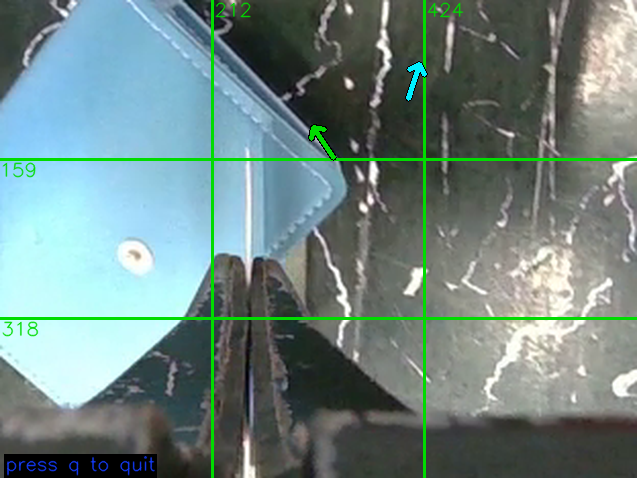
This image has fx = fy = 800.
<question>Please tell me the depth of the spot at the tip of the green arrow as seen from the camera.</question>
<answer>19.4cm</answer>
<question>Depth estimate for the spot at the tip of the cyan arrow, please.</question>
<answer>18.2cm</answer>
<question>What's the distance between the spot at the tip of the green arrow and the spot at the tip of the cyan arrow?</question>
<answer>3.0cm</answer>
